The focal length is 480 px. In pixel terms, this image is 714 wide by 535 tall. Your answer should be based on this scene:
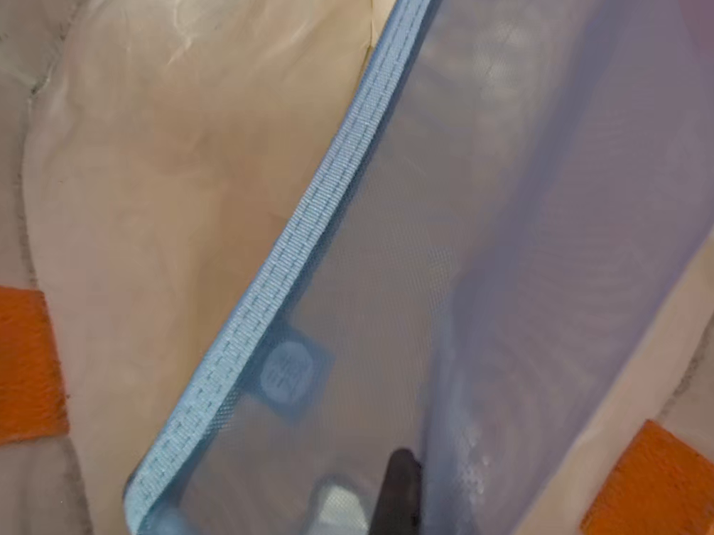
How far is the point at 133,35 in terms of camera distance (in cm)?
15.8

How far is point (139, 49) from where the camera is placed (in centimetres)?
16.3

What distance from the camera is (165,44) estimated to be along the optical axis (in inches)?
6.70

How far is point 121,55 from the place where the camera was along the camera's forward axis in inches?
6.23

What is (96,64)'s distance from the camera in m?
0.153

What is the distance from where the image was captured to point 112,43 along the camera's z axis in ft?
0.505

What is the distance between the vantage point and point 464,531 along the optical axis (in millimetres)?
76
